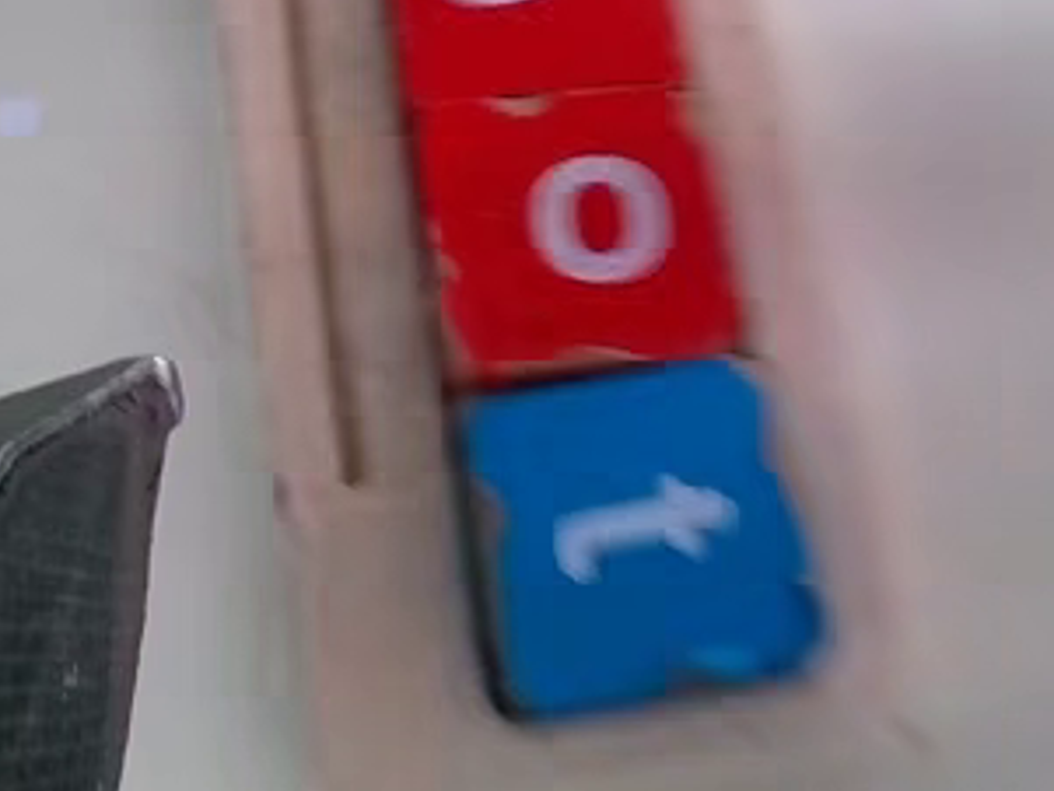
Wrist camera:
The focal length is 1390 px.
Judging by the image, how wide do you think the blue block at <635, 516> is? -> 32 mm
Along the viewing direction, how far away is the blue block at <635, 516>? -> Maybe 138 mm.
